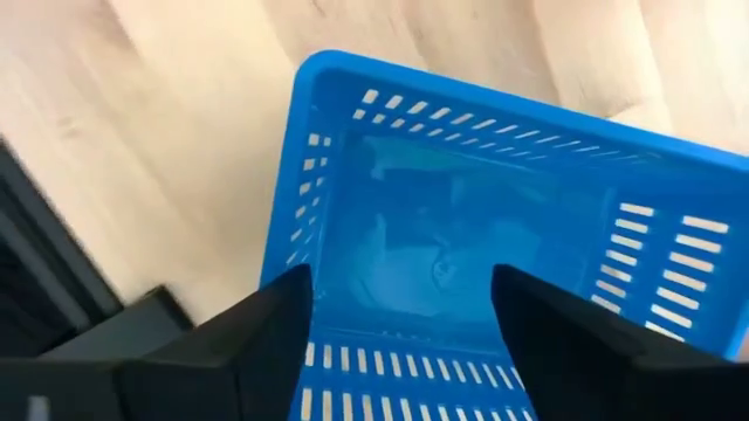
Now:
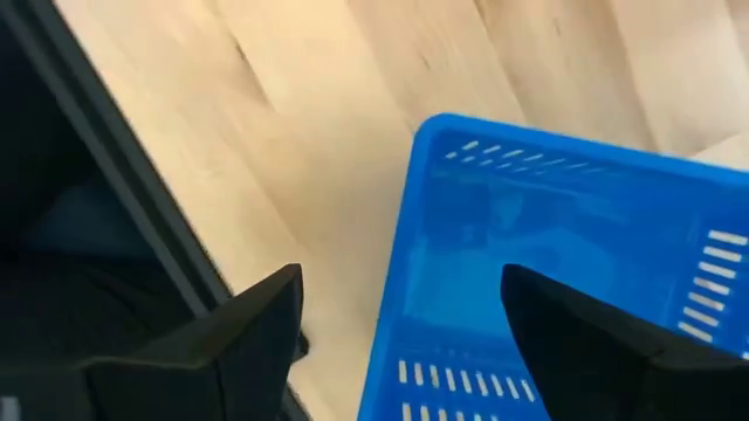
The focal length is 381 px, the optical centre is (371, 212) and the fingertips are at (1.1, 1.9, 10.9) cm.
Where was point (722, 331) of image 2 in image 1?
[629, 302]
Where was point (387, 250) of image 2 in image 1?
[267, 218]
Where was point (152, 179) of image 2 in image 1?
out of view
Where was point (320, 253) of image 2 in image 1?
[206, 229]
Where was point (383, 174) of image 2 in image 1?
[275, 137]
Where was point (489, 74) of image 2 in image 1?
[391, 24]
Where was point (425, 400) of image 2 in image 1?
[329, 384]
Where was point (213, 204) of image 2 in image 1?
[71, 171]
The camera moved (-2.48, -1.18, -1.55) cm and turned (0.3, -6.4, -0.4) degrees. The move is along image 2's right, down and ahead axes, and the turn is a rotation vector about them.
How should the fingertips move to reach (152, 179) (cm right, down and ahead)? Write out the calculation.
In image 1: out of view, so can't triangulate
Estimated depth: about 15.9 cm
Right of the camera = (x - centre x) * depth / focal length = (152 - 371) * 15.9 / 381 = -9.1 cm
Down from the camera = (y - centre y) * depth / focal length = (179 - 212) * 15.9 / 381 = -1.4 cm
From the fingertips = (right, down, depth) - fingertips = (-9.1, -1.4, 15.9) - (1.1, 1.9, 10.9) = (-10.2, -3.3, 5.0) cm
Between the fingers? no
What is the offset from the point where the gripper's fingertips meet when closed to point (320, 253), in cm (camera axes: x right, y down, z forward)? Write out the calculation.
In image 1: (206, 229)
Lens distortion: small
Corrected for the turn = (206, 229) rotated by (-0.3, 6.4, 0.4) degrees = (254, 229)
Disparity in x = 254 - 320 = -66 px
Pixels from centre = 254 - 371 = -117 px
Depth = (focal length * move right - pixels from centre * move ahead) / disparity = (381 * (-2.48) - (-117) * (-1.55)) / (-66) = (-944.88 - 181.35) / (-66) = -1126.23 / (-66) = 17.1 cm
Right of the camera = (x - centre x) * depth / focal length = (320 - 371) * 17.1 / 381 = -2.3 cm
Down from the camera = (y - centre y) * depth / focal length = (253 - 212) * 17.1 / 381 = 1.8 cm
From the fingertips = (right, down, depth) - fingertips = (-2.3, 1.8, 17.1) - (1.1, 1.9, 10.9) = (-3.4, -0.1, 6.2) cm
Between the fingers? no
